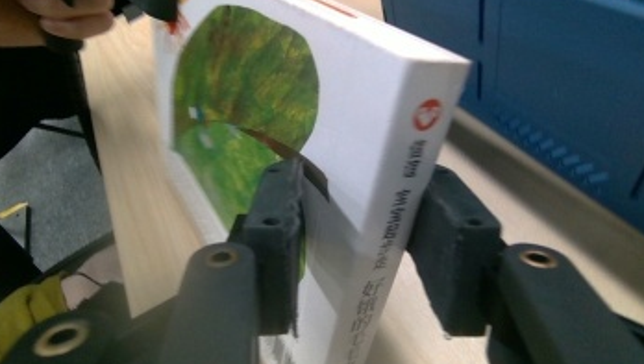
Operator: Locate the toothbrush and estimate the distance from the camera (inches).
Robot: Not in this picture
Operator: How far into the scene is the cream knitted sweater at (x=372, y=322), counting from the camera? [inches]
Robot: Not in view
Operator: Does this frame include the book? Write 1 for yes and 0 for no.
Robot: 1
